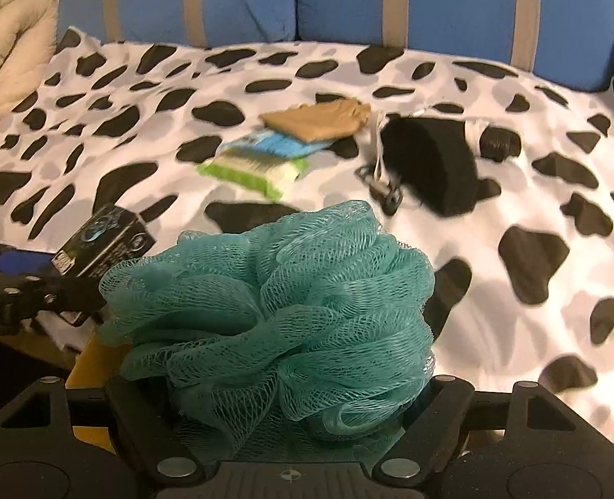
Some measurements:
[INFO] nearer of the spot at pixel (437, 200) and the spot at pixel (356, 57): spot at pixel (437, 200)
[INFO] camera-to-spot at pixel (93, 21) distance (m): 0.638
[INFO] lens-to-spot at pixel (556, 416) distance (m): 0.068
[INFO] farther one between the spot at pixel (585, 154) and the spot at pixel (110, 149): spot at pixel (110, 149)
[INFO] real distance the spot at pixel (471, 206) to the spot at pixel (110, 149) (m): 0.452
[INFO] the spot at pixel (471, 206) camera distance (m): 0.330
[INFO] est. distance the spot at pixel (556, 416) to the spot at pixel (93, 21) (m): 0.952
